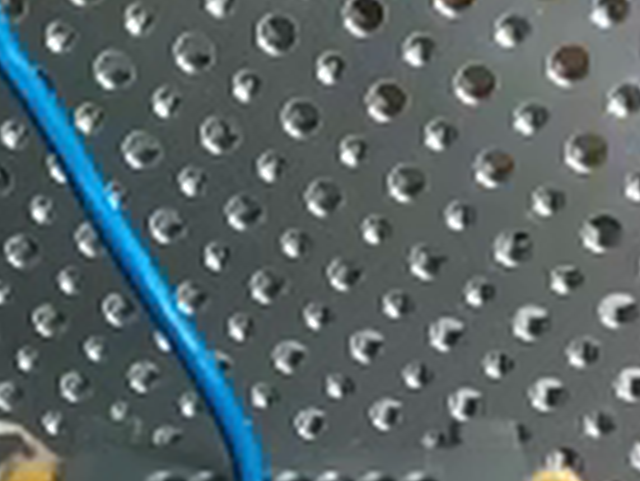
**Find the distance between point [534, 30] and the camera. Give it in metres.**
About 0.301 m from the camera.

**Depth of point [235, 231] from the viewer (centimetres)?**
Somewhere near 33.6 cm.

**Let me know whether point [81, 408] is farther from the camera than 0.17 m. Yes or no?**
yes

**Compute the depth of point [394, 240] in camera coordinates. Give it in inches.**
Point [394, 240] sits about 12.9 in away.

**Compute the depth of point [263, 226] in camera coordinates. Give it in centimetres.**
It's roughly 33.4 cm from the lens.

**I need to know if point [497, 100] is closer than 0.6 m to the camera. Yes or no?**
yes

